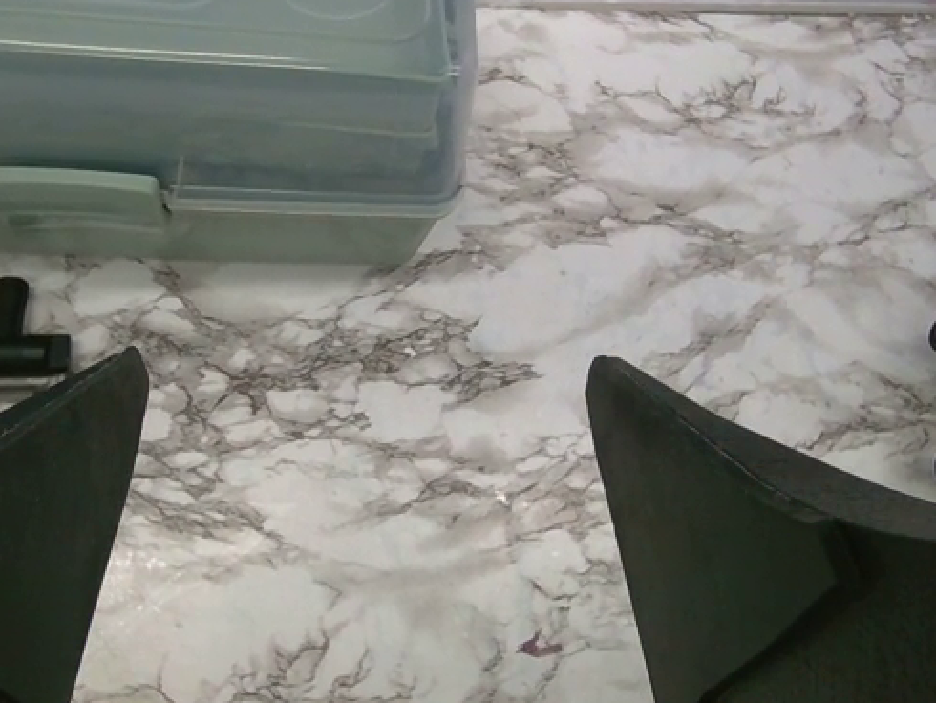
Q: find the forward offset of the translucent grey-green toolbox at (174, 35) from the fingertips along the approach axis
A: I'd say 21.9 cm.
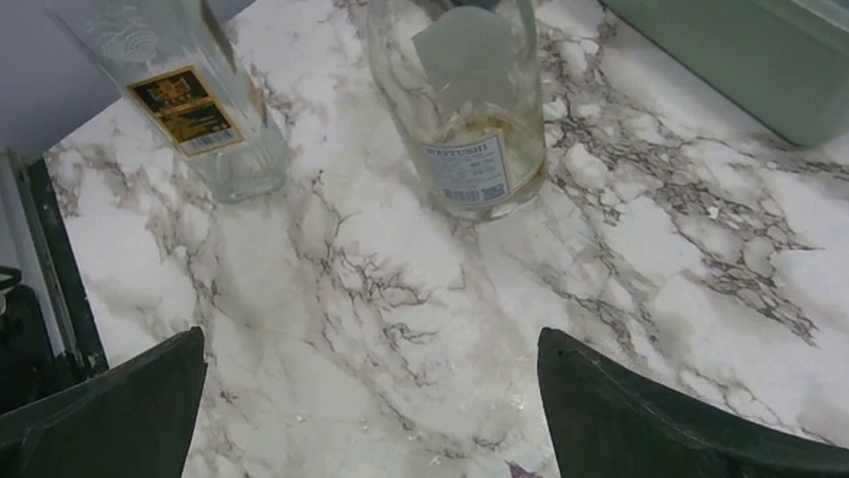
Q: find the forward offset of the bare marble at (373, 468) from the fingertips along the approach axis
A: I'd say 4.7 cm.
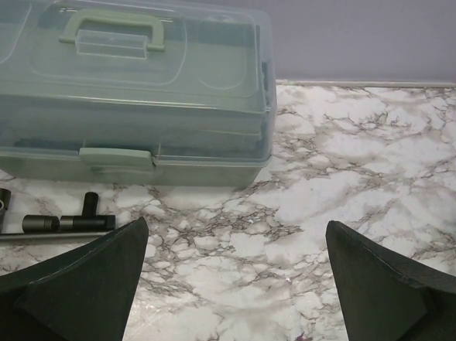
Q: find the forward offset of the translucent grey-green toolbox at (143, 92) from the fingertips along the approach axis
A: I'd say 22.6 cm.
